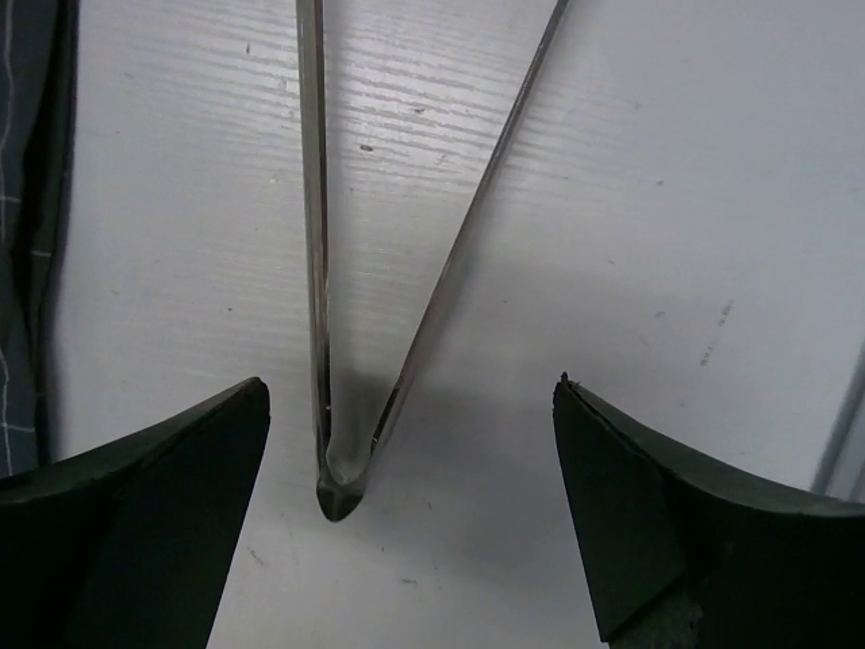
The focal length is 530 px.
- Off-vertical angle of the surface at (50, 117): 78 degrees
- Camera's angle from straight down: 13 degrees
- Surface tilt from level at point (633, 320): 0 degrees
